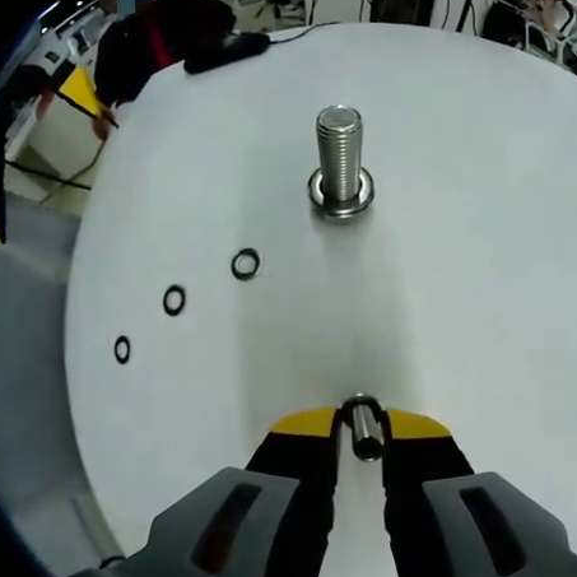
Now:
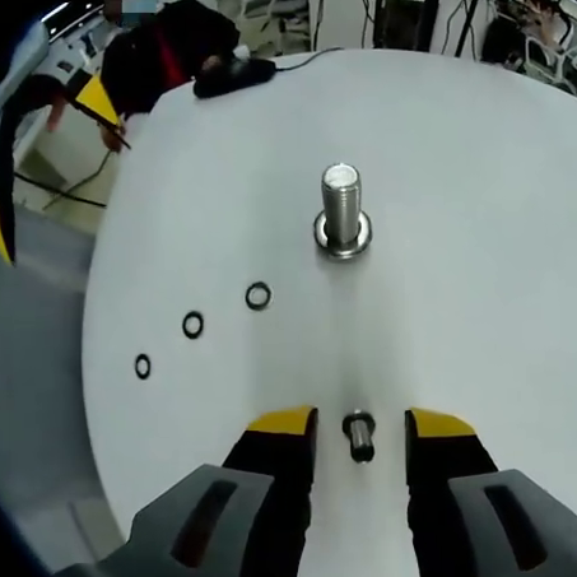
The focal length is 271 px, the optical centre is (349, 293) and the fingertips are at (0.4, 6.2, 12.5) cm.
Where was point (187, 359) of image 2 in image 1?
[168, 339]
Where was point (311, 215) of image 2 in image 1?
[305, 175]
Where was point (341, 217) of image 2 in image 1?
[340, 169]
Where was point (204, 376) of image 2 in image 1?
[186, 357]
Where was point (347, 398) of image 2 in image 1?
[346, 378]
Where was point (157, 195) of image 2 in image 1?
[143, 170]
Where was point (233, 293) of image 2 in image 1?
[219, 264]
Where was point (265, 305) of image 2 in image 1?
[253, 274]
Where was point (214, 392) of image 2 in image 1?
[197, 375]
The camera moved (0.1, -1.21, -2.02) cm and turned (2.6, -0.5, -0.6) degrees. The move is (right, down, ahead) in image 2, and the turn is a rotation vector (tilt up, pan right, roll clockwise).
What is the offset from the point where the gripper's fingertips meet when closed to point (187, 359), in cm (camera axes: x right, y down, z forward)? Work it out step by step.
In image 1: (168, 339)
Lens distortion: too large to triangulate
Estimated depth ~ 15.4 cm
Right of the camera ~ -10.8 cm
Down from the camera ~ 4.4 cm
Offset = (right, down, depth) - fingertips = (-10.8, 4.4, 15.4) - (0.4, 6.2, 12.5) = (-11.2, -1.8, 2.9) cm
Between the fingers? no
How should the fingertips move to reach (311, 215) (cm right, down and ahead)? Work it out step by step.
In image 1: (305, 175)
Lens distortion: too large to triangulate
Estimated depth ~ 18.4 cm
Right of the camera ~ -2.7 cm
Down from the camera ~ -5.5 cm
Offset = (right, down, depth) - fingertips = (-2.7, -5.5, 18.4) - (0.4, 6.2, 12.5) = (-3.1, -11.7, 5.9) cm
Between the fingers? no
